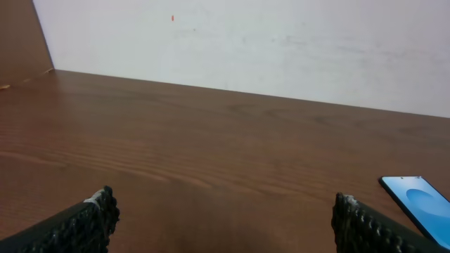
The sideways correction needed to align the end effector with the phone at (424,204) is 27.8 centimeters to the right.
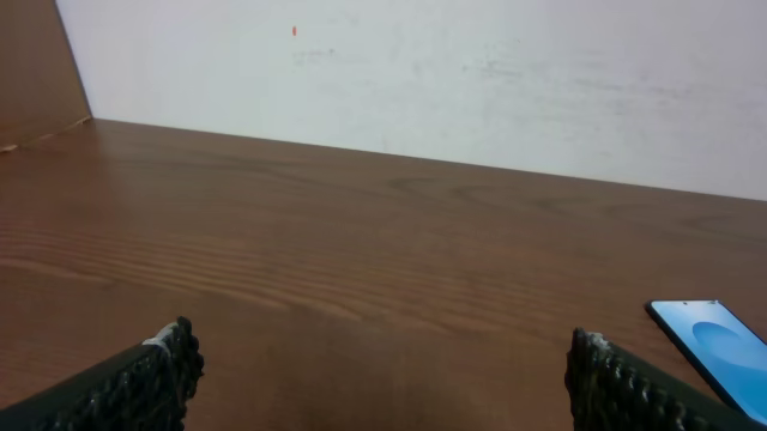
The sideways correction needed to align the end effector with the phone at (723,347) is 27.8 centimeters to the right.
